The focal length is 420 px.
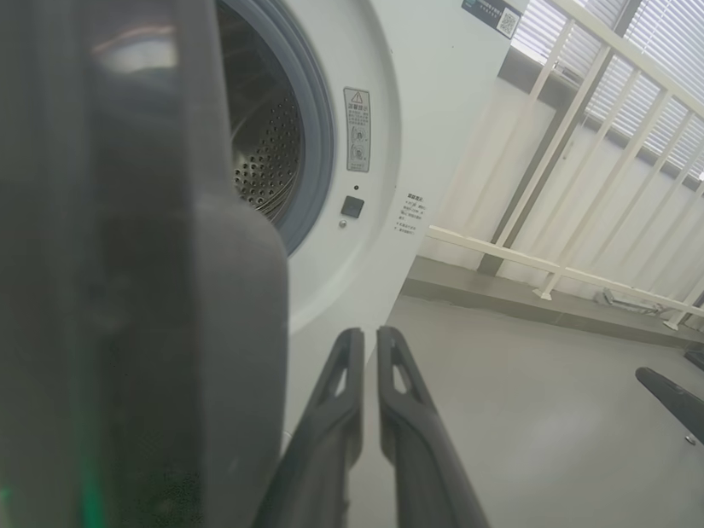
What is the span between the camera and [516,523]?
724 millimetres

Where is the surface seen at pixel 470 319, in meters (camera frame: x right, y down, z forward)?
(0.429, 0.200, 1.484)

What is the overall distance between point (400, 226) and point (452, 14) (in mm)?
210

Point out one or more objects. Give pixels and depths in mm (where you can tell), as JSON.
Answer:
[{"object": "door", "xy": [92, 307]}, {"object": "white railing", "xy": [603, 180], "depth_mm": 1676}]

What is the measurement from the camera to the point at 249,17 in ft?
1.23

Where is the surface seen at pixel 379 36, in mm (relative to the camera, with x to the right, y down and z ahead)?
(26, -208, 395)

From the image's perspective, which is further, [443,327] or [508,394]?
[443,327]

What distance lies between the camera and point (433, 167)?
45.6cm

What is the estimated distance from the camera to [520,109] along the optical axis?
1474mm

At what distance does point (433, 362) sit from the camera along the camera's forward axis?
1135mm

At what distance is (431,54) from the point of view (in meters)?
0.40

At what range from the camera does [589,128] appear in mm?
1553

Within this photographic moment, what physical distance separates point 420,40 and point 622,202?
170.5cm

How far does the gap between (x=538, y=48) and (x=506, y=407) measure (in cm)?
116.1

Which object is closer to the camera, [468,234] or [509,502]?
[509,502]

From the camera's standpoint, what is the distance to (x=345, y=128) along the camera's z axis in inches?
16.60

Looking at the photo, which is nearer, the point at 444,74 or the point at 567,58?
the point at 444,74

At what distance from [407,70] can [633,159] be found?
1708mm
